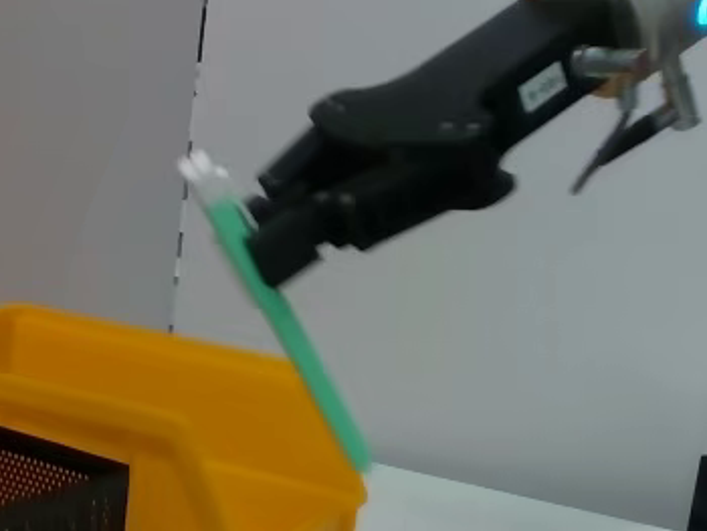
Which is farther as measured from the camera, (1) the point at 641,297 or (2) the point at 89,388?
(1) the point at 641,297

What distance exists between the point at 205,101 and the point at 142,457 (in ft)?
1.497

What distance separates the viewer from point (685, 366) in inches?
33.46

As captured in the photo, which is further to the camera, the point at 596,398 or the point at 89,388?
the point at 596,398

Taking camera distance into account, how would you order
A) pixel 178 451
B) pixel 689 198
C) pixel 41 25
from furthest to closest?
pixel 689 198, pixel 41 25, pixel 178 451

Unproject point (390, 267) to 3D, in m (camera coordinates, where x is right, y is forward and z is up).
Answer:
(0.027, 0.892, -0.001)

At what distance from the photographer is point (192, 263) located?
923mm

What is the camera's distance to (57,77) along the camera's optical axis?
2.461 feet

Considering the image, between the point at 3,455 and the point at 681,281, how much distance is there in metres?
0.517

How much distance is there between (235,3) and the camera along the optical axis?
89.7cm

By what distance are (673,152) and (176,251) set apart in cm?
36.4

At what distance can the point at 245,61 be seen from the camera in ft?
2.953

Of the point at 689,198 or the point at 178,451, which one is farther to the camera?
the point at 689,198

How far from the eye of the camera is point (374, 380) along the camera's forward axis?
0.903 metres

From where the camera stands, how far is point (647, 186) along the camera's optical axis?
84.5 centimetres

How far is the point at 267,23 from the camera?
0.894 metres

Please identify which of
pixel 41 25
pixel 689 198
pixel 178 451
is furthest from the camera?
pixel 689 198

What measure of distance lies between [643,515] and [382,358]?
218 mm

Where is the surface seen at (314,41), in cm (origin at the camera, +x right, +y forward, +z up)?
(-2.8, 88.8, 15.9)

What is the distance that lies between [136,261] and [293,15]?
208 millimetres

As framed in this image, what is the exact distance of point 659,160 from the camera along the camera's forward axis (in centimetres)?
84.1

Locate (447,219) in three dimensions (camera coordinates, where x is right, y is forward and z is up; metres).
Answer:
(0.067, 0.879, 0.033)

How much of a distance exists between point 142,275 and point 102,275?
53mm
